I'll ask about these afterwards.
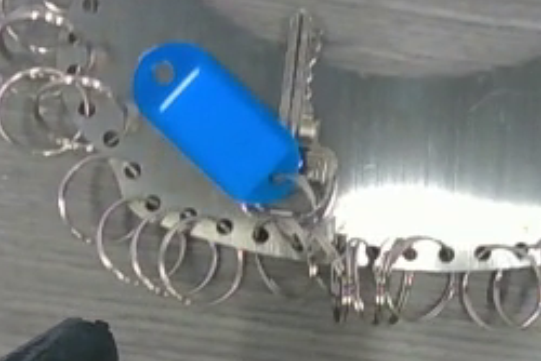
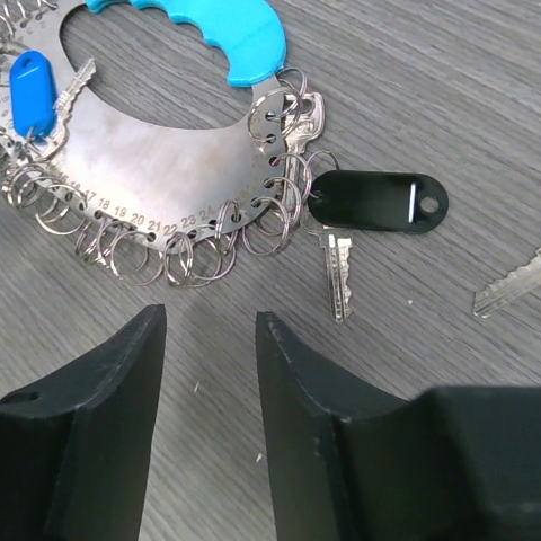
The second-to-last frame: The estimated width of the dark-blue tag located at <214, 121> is 0.022 metres.
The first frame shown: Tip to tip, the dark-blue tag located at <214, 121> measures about 0.050 metres.
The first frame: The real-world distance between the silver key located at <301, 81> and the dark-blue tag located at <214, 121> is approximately 0.024 metres.
